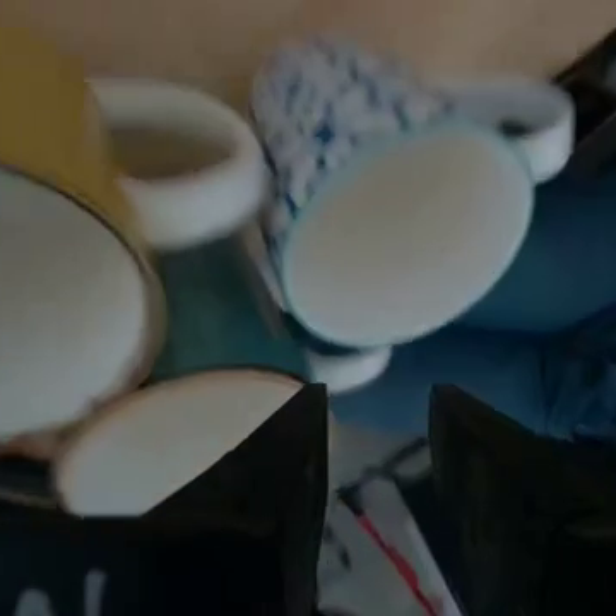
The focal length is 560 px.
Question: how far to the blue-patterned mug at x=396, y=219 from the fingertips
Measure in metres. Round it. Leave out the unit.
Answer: 0.08

